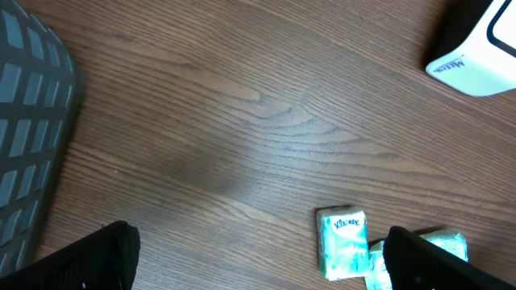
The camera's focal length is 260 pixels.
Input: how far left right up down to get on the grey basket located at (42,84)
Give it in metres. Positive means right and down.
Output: [-0.154, -0.031]
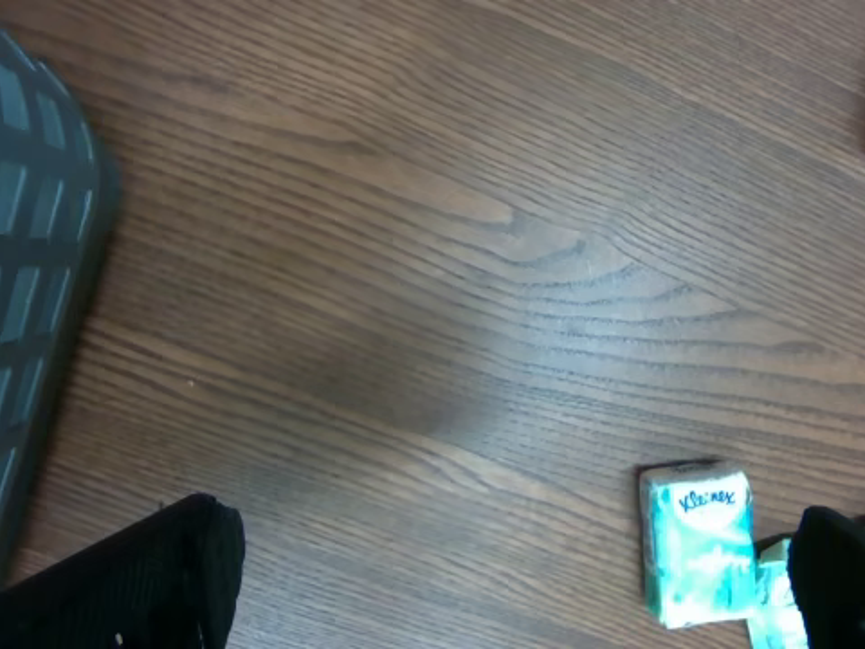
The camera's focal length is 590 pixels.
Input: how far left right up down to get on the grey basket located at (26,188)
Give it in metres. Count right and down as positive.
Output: [-0.154, -0.031]
